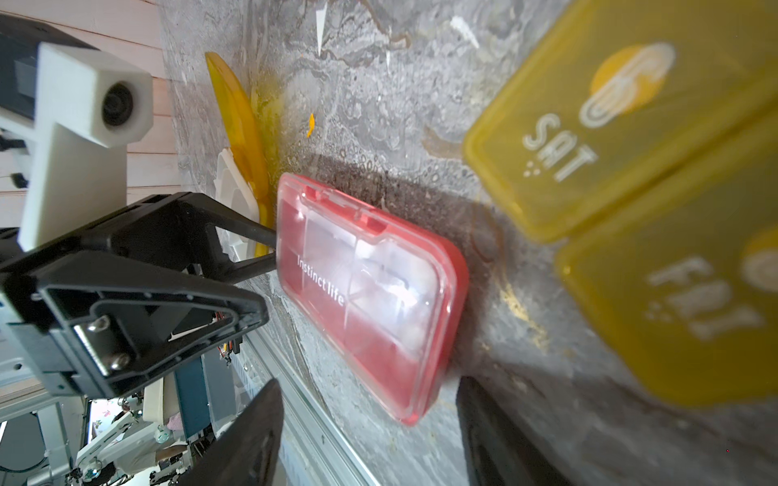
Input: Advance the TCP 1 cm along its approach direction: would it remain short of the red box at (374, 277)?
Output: Yes
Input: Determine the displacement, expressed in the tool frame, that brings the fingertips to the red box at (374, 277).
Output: Left 0.1 cm, up 3.2 cm, forward 2.1 cm
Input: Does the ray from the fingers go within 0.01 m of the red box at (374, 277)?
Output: No
